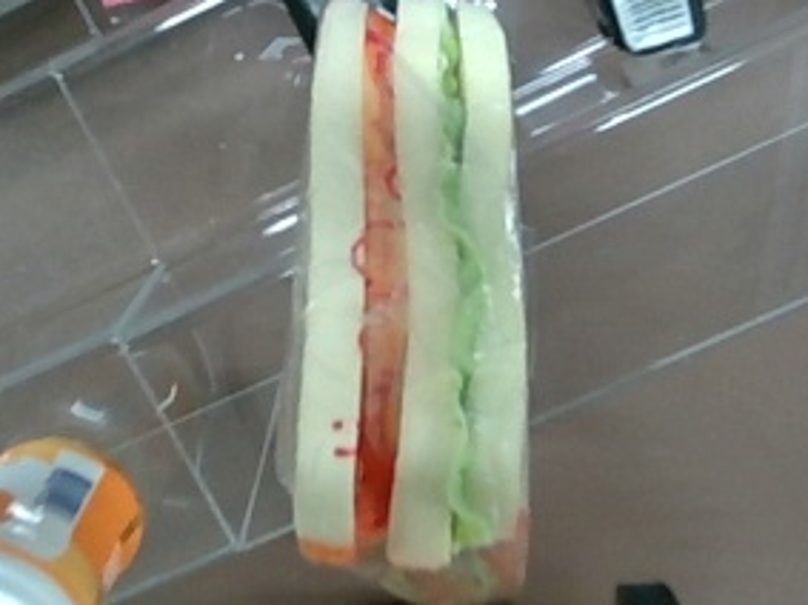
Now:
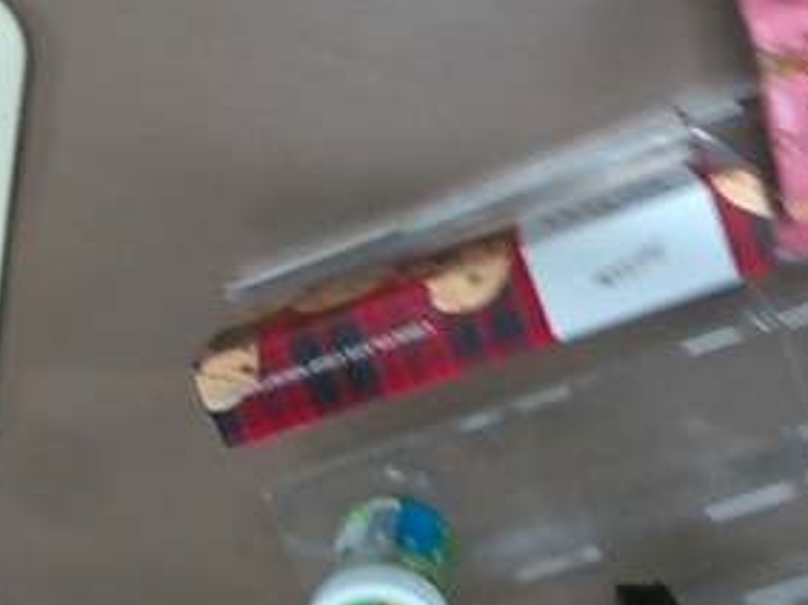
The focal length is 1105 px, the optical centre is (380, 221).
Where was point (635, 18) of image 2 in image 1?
out of view
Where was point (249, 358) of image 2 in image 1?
out of view
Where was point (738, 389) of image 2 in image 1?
[150, 186]
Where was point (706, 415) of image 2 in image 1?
[120, 220]
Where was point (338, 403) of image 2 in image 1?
out of view
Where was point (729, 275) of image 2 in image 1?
out of view
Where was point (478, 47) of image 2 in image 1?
out of view
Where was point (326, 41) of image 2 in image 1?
out of view
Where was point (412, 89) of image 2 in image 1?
out of view
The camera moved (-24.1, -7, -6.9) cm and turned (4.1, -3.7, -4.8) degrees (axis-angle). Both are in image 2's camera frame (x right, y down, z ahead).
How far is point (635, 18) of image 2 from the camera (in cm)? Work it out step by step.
Match in image 1: out of view, so can't triangulate
Estimated depth ≈ 51.8 cm
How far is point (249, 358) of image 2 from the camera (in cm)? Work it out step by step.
Match in image 1: out of view, so can't triangulate
Estimated depth ≈ 44.6 cm
